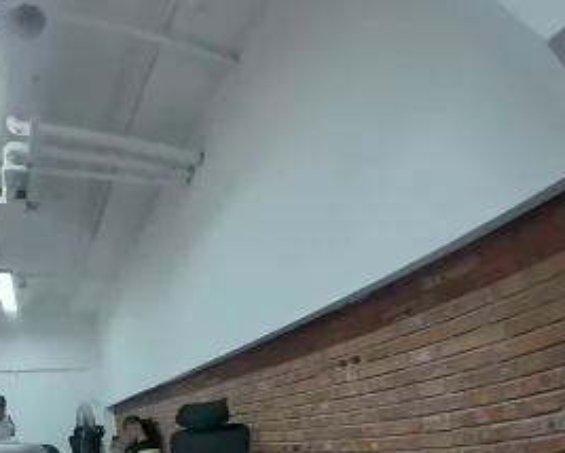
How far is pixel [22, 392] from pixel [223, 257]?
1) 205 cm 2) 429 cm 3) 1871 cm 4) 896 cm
2

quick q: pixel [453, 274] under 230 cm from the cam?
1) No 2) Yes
2

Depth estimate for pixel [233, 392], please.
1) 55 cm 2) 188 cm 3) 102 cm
2

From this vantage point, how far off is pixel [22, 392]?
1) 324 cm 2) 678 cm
1

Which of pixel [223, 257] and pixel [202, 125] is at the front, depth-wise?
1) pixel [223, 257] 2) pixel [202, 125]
1

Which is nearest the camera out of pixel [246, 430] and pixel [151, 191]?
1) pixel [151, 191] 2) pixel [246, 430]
2

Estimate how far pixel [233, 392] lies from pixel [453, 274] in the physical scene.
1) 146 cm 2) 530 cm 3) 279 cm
1

